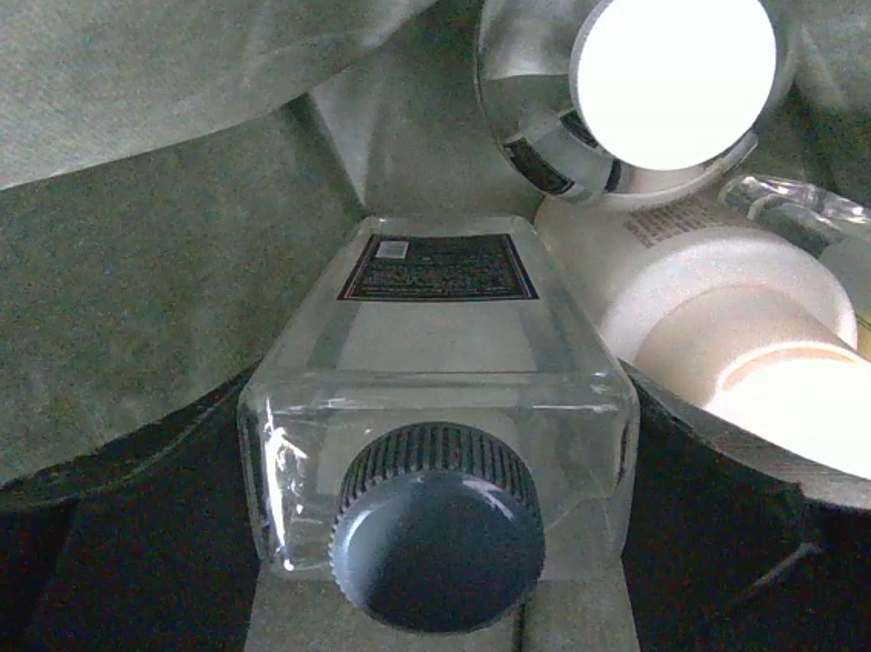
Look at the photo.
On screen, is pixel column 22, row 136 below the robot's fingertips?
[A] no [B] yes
[A] no
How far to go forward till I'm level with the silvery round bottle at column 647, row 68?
0.6 cm
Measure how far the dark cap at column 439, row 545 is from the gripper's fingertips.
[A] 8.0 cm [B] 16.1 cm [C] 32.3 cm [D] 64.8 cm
[A] 8.0 cm
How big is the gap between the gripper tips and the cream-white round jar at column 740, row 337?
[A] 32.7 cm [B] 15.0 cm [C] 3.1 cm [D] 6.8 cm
[D] 6.8 cm
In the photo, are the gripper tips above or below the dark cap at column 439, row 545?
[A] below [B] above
[B] above
